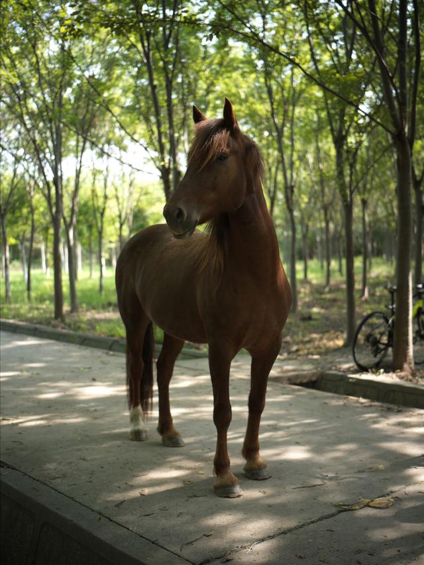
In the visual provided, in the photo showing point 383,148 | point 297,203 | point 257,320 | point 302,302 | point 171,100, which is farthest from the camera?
point 297,203

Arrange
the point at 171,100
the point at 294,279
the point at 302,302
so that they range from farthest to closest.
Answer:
1. the point at 302,302
2. the point at 294,279
3. the point at 171,100

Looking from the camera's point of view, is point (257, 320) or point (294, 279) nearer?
point (257, 320)

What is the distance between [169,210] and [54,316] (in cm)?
1211

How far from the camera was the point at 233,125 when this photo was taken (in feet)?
10.9

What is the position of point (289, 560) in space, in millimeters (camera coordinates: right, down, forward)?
(366, 1305, 2703)

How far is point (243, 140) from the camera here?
343cm

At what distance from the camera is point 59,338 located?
1168 cm

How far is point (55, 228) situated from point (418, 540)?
41.2 feet

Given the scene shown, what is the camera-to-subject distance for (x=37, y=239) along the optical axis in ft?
172

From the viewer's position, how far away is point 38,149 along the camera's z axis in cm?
1359

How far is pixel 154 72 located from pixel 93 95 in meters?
2.99

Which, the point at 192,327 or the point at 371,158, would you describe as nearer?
the point at 192,327

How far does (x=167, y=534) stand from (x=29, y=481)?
4.19 ft

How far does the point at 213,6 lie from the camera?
8.88 m

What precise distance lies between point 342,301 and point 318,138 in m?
4.96

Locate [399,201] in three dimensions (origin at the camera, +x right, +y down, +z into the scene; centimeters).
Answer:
(221, -96, 680)

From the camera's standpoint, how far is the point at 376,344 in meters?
7.43

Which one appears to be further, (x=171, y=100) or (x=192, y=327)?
(x=171, y=100)

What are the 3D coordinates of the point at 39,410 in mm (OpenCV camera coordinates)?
(-1772, 1320, 5902)

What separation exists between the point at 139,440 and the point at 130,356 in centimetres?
72

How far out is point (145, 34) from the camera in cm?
867

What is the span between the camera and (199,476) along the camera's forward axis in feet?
13.0
